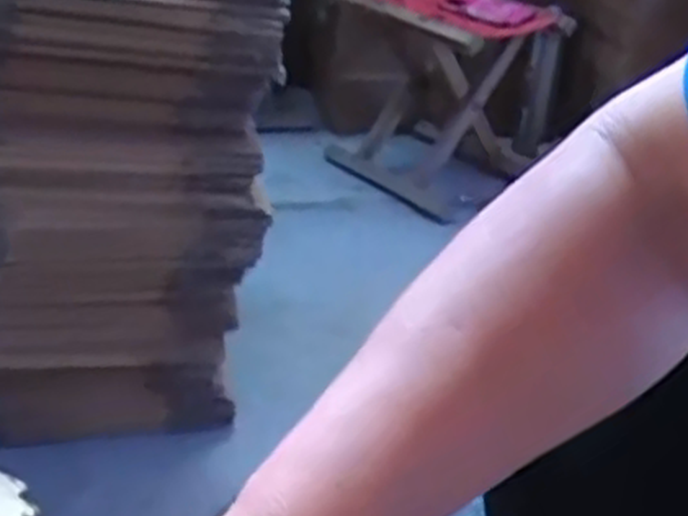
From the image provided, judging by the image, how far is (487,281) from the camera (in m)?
0.337

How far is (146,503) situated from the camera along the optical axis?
3.179ft

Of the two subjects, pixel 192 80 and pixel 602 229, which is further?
pixel 192 80

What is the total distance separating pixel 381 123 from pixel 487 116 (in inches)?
8.87

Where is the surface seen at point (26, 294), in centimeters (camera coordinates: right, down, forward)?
(-30.3, 3.5, 93.0)

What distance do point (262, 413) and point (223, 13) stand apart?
0.453 metres

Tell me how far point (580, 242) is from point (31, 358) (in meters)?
0.745

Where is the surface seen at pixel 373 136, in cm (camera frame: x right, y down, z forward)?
(5.5, -22.8, 180.0)

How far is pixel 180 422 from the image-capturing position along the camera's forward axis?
104.4 centimetres

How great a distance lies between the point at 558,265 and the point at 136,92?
2.198 ft

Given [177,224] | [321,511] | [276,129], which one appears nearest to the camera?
[321,511]

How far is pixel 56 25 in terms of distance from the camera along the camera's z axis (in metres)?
0.886

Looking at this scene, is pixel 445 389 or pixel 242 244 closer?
pixel 445 389

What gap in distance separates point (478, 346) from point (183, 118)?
66.4 centimetres

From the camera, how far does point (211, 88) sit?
0.923 metres

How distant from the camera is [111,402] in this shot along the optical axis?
100.0cm

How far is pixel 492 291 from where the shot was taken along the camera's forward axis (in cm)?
33.5

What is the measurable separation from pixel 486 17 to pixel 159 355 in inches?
36.85

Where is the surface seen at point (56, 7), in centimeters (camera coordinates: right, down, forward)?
(-26.6, -23.2, 88.9)

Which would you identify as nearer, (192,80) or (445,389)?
(445,389)

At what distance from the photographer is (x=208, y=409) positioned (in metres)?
1.050

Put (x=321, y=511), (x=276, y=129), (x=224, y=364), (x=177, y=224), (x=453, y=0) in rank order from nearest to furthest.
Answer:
(x=321, y=511) → (x=177, y=224) → (x=224, y=364) → (x=453, y=0) → (x=276, y=129)

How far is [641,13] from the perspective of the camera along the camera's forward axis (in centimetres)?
161.2
